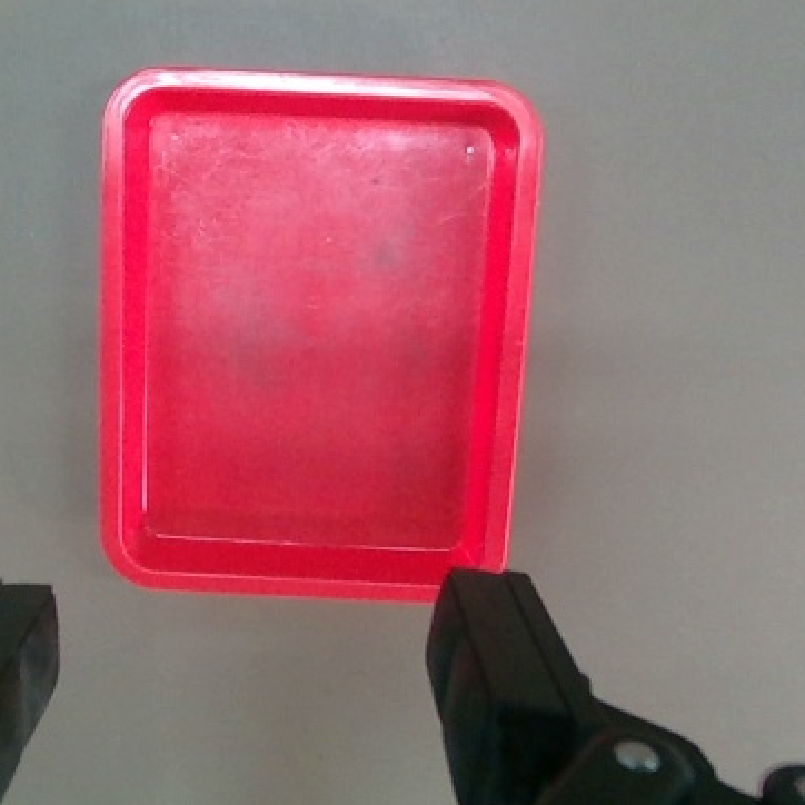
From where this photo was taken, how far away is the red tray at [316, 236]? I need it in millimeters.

Approx. 557 millimeters

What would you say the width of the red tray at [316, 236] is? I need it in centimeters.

Approx. 26.4 centimeters

